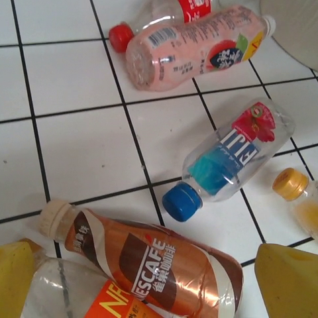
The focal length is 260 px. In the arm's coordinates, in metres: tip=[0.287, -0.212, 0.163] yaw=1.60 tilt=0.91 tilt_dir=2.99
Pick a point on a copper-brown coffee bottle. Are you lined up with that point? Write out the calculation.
Copper-brown coffee bottle: at (182, 279)
Going straight down, the gripper lands at: (108, 267)
Error right in the picture ≈ 0.051 m
Error up in the picture ≈ -0.007 m
Picture right, in the arm's axes = (cos(yaw), sin(yaw)) = (cos(1.60), sin(1.60)) = (-0.029, 1.000)
Picture up, in the arm's axes = (-sin(yaw), cos(yaw)) = (-1.000, -0.029)
Move = error right × picture right + error up × picture up = 0.051 × (-0.029, 1.000) + (-0.007) × (-1.000, -0.029) = (0.006, 0.051) m
Goal = tip + move = (0.287, -0.212) + (0.006, 0.051) = (0.293, -0.161) m
Length of the move = √(0.006² + 0.051²) = 0.051 m
Lined up (within 0.02 m)? 0.051 ≥ 0.02, so no
